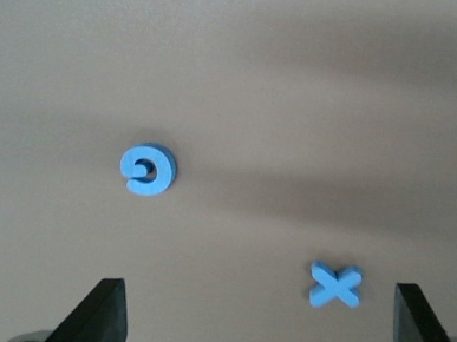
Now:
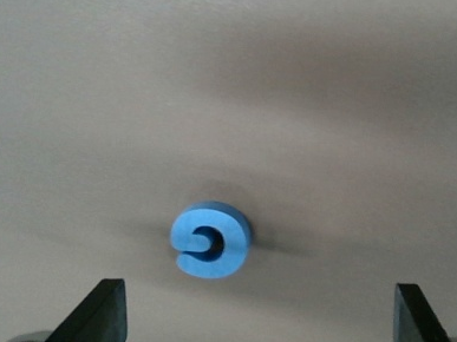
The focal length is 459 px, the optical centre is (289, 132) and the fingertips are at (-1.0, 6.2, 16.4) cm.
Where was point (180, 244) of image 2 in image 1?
[126, 173]
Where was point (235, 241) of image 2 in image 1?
[163, 167]
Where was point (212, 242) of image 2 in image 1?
[148, 169]
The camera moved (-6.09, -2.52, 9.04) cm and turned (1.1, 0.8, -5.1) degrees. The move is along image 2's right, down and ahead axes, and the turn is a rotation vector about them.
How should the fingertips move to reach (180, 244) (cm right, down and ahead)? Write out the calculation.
In image 1: (126, 173)
Lens distortion: small
Corrected for the turn = (126, 173) rotated by (-1.1, -0.8, 5.1) degrees = (115, 167)
Disparity in y = 167 − 244 = -77 px
Pixels from centre = 167 − 132 = 35 px
Depth = (focal length × move down − pixels from centre × move ahead) ÷ disparity = (459 × (-2.52) − 35 × 9.04) ÷ (-77) = (-1156.68 − 316.4) ÷ (-77) = -1473.08 ÷ (-77) = 19.1 cm
Right of the camera = (x − centre x) × depth ÷ focal length = (180 − 289) × 19.1 ÷ 459 = -4.5 cm
Down from the camera = (y − centre y) × depth ÷ focal length = (244 − 132) × 19.1 ÷ 459 = 4.7 cm
Offset = (right, down, depth) − fingertips = (-4.5, 4.7, 19.1) − (-1.0, 6.2, 16.4) = (-3.5, -1.5, 2.7) cm
If I closed now, would that point be between the fingertips? no
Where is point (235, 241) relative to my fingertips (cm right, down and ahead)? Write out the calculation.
In image 1: (163, 167)
Lens distortion: small
Corrected for the turn = (163, 167) rotated by (-1.1, -0.8, 5.1) degrees = (153, 164)
Disparity in x = 153 − 235 = -82 px
Pixels from centre = 153 − 289 = -136 px
Depth = (focal length × move right − pixels from centre × move ahead) ÷ disparity = (459 × (-6.09) − (-136) × 9.04) ÷ (-82) = (-2795.31 − (-1229.44)) ÷ (-82) = -1565.87 ÷ (-82) = 19.1 cm
Right of the camera = (x − centre x) × depth ÷ focal length = (235 − 289) × 19.1 ÷ 459 = -2.2 cm
Down from the camera = (y − centre y) × depth ÷ focal length = (241 − 132) × 19.1 ÷ 459 = 4.5 cm
Offset = (right, down, depth) − fingertips = (-2.2, 4.5, 19.1) − (-1.0, 6.2, 16.4) = (-1.2, -1.7, 2.7) cm
If I closed now, would that point be between the fingertips? no
